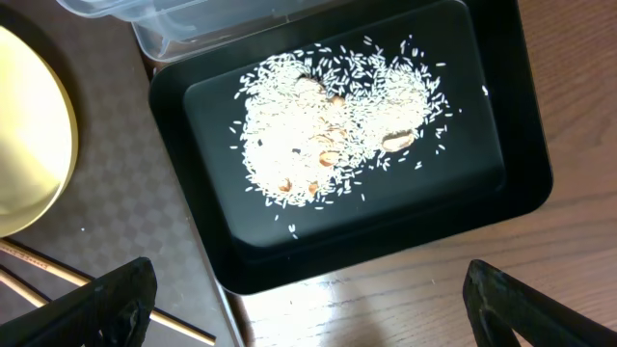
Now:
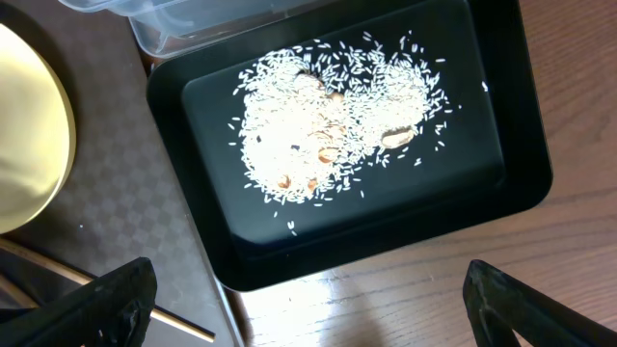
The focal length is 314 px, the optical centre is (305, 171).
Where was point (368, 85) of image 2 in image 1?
[369, 89]
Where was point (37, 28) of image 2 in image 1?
[40, 32]
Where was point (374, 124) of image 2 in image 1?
[375, 128]
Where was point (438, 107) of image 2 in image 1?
[438, 111]
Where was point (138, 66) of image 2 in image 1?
[140, 71]
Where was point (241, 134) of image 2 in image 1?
[242, 138]
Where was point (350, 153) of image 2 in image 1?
[351, 157]
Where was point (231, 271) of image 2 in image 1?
[232, 274]
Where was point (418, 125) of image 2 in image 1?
[419, 129]
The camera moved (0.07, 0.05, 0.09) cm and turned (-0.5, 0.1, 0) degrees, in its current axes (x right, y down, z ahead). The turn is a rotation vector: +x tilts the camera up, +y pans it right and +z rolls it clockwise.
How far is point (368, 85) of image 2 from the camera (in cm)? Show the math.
Same point in image 1: (369, 89)
Lens distortion: small
Corrected for the turn = (369, 89) rotated by (0.5, -0.1, 0) degrees = (369, 86)
Parallax in x = 369 − 368 = 1 px, too small to triangulate
Estimated depth ≈ 25.9 cm
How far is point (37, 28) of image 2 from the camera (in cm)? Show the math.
Same point in image 1: (40, 32)
Lens distortion: small
Corrected for the turn = (40, 32) rotated by (0.5, -0.1, 0) degrees = (38, 29)
Parallax in x = 38 − 37 = 1 px, too small to triangulate
Estimated depth ≈ 25.6 cm
